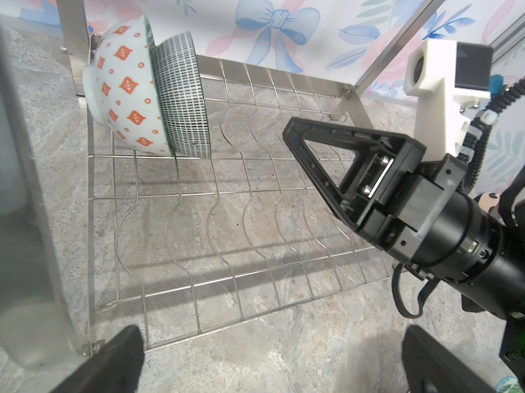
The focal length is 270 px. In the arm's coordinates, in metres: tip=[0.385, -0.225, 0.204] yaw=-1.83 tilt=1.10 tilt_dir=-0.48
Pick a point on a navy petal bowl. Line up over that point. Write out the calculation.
Navy petal bowl: at (184, 100)
Going straight down, the gripper lands at: (187, 363)
Gap right in the picture ~ -0.051 m
Gap up in the picture ~ 0.170 m
Picture right, in the arm's axes = (cos(yaw), sin(yaw)) = (cos(-1.83), sin(-1.83)) = (-0.256, -0.967)
Picture up, in the arm's axes = (-sin(yaw), cos(yaw)) = (0.967, -0.256)
Move = gap right * picture right + gap up * picture up = -0.051 * (-0.256, -0.967) + 0.170 * (0.967, -0.256) = (0.177, 0.006) m
Goal = tip + move = (0.385, -0.225) + (0.177, 0.006) = (0.562, -0.219) m
Length of the move = sqrt(0.177**2 + 0.006**2) = 0.177 m
Lined up before moving (within 0.02 m)? 0.177 >= 0.02, so no
